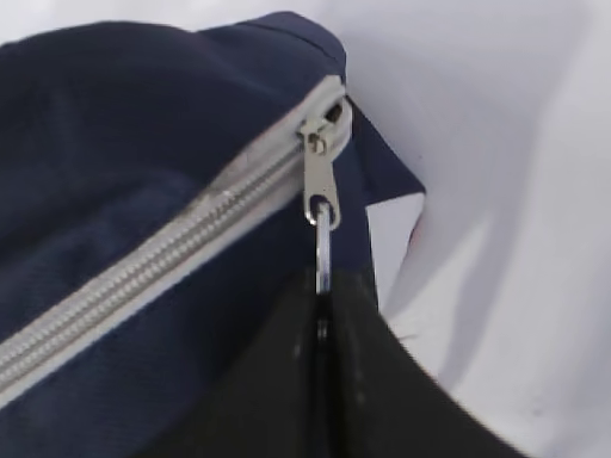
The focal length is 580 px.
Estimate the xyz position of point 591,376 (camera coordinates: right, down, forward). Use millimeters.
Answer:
(125, 64, 259)

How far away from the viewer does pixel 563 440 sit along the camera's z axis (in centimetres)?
26.4

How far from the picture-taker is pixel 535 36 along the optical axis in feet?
0.902

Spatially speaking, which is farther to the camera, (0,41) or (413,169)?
(0,41)

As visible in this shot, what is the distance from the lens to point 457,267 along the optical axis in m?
0.289

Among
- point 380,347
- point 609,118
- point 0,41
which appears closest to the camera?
point 380,347

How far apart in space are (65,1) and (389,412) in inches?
18.01

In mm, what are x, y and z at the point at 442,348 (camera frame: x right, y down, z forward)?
(67, 59, 291)

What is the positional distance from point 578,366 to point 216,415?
0.764 feet

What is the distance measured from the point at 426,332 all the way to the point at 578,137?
11.8 centimetres

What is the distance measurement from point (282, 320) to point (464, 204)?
0.210 m

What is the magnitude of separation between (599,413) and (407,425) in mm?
227

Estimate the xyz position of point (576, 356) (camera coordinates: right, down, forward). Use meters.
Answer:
(0.120, 0.056, 0.262)

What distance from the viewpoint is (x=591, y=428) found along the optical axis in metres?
0.259

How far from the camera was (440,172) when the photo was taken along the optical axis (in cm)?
29.4

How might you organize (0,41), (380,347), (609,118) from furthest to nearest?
(0,41) > (609,118) > (380,347)

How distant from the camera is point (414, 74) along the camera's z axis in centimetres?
30.3

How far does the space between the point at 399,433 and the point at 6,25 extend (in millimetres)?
512

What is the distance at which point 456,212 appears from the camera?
0.290 metres

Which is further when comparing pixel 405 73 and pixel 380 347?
pixel 405 73

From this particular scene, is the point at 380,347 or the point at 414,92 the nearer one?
the point at 380,347

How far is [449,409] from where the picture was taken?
0.242 feet

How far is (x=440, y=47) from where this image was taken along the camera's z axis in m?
0.297
